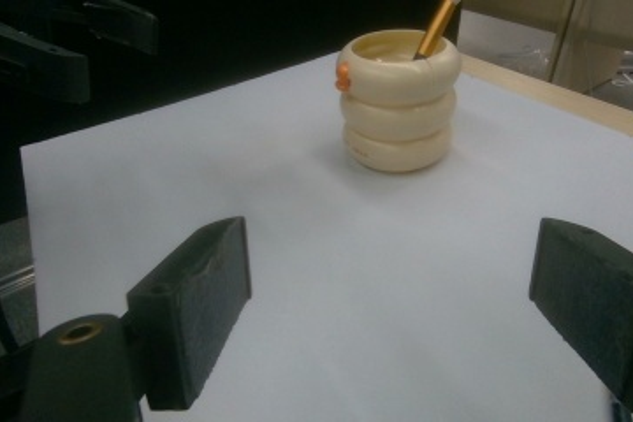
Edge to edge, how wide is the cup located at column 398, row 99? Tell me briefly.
The real-world width of the cup located at column 398, row 99 is close to 9.5 cm.
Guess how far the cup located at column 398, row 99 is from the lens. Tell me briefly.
The camera sees the cup located at column 398, row 99 at a depth of 29.5 cm.
